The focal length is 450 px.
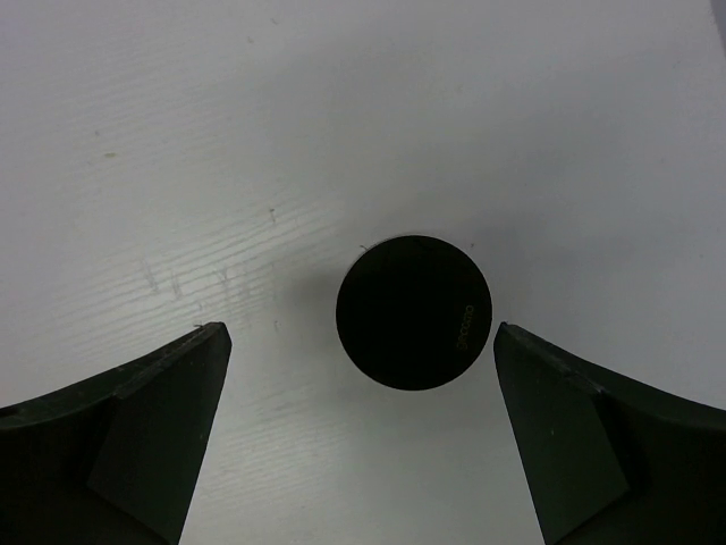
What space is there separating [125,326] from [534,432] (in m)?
0.175

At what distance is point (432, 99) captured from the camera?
0.197 metres

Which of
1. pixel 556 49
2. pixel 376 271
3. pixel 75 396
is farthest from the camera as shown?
pixel 556 49

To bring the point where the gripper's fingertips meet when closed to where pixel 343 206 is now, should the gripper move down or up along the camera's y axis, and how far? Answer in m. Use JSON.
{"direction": "up", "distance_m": 0.050}

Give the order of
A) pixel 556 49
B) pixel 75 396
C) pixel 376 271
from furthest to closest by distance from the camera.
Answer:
pixel 556 49 → pixel 376 271 → pixel 75 396

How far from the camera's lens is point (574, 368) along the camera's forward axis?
9.9 centimetres

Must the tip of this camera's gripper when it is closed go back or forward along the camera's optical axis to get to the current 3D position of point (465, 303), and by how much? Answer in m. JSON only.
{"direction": "forward", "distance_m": 0.027}

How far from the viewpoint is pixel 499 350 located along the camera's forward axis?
0.472 ft

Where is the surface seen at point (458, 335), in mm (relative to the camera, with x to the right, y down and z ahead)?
(39, 26, 177)

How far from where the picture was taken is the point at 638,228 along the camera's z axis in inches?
7.96

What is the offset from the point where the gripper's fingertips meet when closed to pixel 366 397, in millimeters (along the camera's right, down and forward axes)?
(4, 38, 56)

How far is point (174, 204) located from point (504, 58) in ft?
0.526

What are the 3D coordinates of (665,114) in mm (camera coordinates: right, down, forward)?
(138, -71, 199)

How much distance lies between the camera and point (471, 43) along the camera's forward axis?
196 millimetres

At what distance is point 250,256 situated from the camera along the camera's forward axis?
20.0 cm

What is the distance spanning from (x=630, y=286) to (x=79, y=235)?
25.1cm

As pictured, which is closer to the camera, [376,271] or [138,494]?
[138,494]

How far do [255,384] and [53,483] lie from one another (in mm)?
139

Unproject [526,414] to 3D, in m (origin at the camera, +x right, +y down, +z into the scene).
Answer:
(0.045, 0.039, 0.119)

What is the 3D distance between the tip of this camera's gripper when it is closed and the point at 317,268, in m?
0.059

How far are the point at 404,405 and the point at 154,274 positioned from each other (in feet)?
0.420

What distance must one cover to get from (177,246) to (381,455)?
0.134 m

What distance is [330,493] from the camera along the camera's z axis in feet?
0.683

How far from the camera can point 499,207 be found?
0.658ft

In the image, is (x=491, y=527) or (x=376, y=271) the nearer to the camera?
(x=376, y=271)

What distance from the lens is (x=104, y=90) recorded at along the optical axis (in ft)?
0.638

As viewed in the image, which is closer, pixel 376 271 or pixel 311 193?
pixel 376 271
